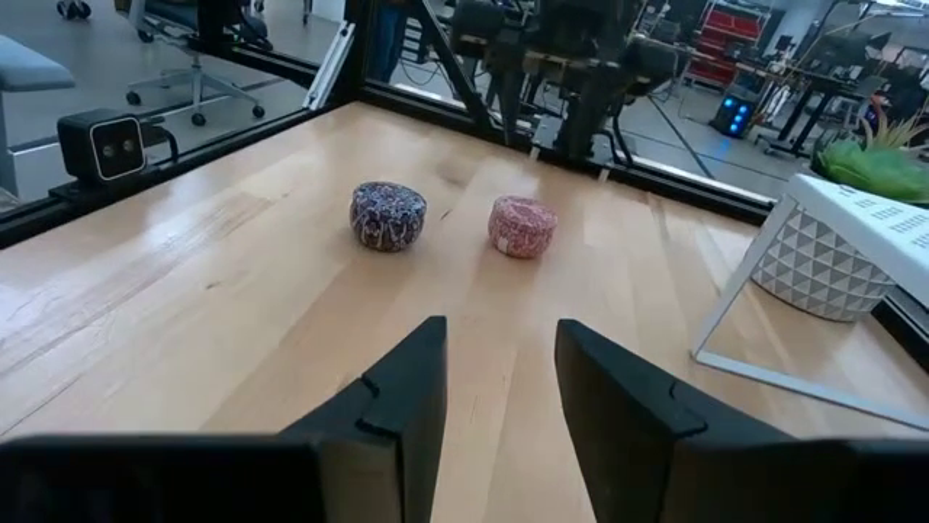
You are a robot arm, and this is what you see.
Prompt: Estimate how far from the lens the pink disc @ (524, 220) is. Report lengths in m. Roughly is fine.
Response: 0.42 metres.

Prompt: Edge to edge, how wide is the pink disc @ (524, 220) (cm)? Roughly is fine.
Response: 6 centimetres wide.

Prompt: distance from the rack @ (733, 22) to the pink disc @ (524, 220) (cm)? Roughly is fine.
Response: My estimate is 440 centimetres.

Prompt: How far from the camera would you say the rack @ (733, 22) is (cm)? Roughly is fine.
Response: That's 377 centimetres.

